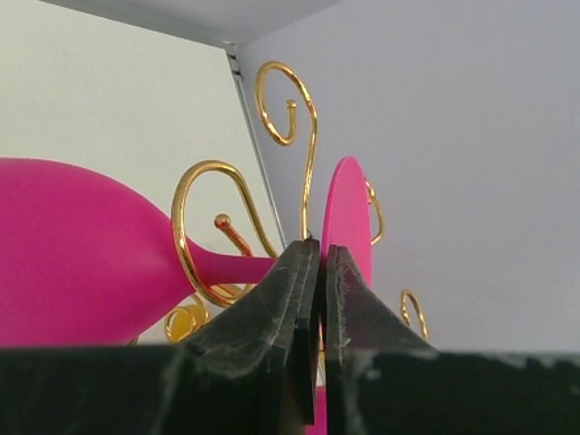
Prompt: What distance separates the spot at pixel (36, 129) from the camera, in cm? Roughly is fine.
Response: ~54 centimeters

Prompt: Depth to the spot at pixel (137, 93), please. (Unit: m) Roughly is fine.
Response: ~0.67 meters

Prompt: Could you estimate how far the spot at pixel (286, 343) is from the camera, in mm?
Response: ~78 millimeters

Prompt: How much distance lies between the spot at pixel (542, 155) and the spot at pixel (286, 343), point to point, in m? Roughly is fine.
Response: ~0.77 meters

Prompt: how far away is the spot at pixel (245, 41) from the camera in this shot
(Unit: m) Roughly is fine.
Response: ~0.93 meters

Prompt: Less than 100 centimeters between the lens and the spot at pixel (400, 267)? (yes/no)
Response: yes

